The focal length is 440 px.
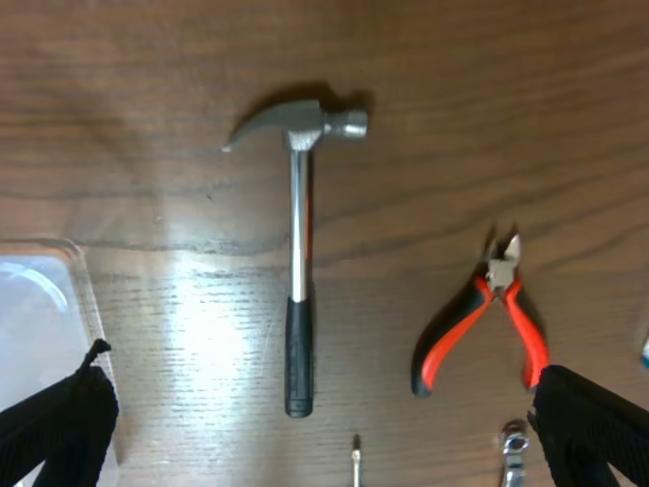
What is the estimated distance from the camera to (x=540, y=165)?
22.6cm

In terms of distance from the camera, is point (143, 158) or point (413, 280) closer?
point (143, 158)

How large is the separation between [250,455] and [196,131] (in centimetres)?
20.8

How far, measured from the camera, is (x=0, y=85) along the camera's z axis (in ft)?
0.645

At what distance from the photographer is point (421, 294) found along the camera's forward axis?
0.819 feet

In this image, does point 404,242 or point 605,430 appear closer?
point 605,430

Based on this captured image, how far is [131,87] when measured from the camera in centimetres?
20.1

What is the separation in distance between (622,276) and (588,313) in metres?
0.028

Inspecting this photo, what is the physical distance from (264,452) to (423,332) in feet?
0.436

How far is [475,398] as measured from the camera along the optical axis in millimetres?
280

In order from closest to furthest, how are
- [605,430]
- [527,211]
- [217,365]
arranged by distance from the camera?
1. [605,430]
2. [527,211]
3. [217,365]

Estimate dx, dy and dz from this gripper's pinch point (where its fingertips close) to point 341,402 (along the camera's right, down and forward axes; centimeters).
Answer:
(1.2, 6.5, 18.0)

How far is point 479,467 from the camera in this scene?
11.95 inches

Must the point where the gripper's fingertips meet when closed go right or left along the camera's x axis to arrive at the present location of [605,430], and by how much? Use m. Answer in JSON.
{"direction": "right", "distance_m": 0.048}

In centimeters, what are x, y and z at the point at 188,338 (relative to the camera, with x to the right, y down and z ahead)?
(-7.8, 5.5, 25.2)

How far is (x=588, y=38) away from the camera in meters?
0.205

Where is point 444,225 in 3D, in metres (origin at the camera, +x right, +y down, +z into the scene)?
(0.064, -0.010, 0.235)

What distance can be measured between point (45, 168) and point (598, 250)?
295mm

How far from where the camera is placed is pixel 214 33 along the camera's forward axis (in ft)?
0.638

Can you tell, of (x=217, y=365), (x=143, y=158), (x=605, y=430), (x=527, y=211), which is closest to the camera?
(x=605, y=430)

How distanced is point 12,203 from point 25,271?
37 millimetres

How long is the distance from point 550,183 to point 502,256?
0.045 meters

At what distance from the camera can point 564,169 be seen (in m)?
0.227

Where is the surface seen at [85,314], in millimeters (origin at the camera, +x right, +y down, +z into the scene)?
(-133, 40, 242)

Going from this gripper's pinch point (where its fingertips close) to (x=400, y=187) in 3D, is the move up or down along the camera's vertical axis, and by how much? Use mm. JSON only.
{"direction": "up", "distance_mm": 63}

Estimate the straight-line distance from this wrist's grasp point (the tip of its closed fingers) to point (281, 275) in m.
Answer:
0.148

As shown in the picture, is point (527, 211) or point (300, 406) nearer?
point (527, 211)
